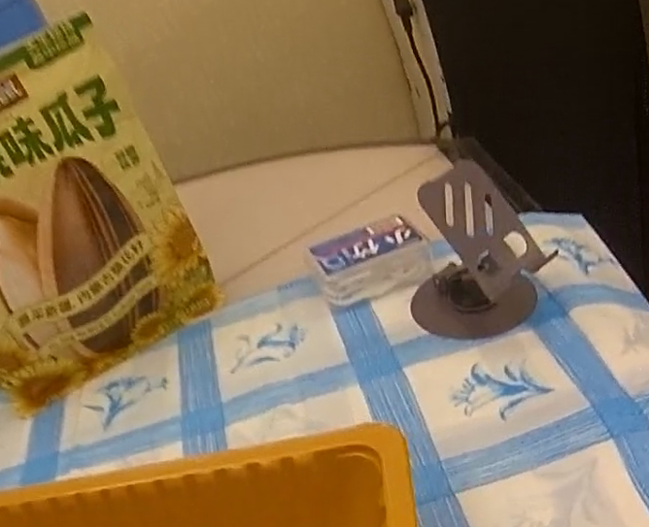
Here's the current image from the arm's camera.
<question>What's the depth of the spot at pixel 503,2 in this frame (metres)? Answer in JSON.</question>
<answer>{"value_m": 0.836}</answer>
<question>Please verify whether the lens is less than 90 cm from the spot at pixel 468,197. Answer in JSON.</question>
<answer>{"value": true}</answer>
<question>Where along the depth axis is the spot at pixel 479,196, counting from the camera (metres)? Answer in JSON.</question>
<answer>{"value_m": 0.460}</answer>
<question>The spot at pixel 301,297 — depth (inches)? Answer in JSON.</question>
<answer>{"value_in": 21.7}</answer>
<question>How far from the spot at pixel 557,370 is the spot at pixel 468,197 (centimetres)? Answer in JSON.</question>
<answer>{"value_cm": 11.9}</answer>
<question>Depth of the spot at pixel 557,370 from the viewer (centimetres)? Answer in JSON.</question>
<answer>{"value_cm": 41.5}</answer>
